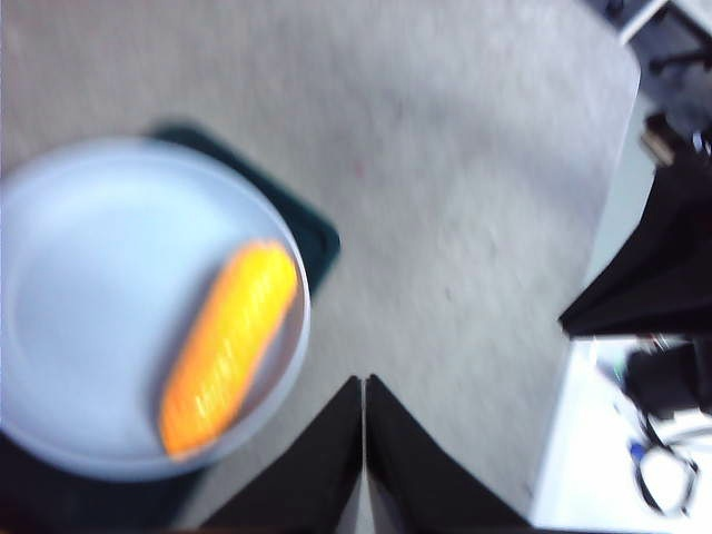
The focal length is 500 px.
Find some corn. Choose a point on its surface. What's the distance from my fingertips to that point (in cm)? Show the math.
Where the fingertips would meet: at (368, 389), depth ~ 12.3 cm
Corn: at (228, 345), depth ~ 30.4 cm
Forward = object depth - fingertip depth = 30.4 - 12.3 = 18.1 cm
Right of the fingertips ~ -8.3 cm
Down from the fingertips ~ 1.7 cm
Straight-line distance = sqrt(forward**2 + right**2 + down**2) = sqrt(18.1**2 + (-8.3)**2 + 1.7**2) = 20.0 cm
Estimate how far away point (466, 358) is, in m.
0.425
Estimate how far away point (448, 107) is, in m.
0.529
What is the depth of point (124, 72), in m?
0.395
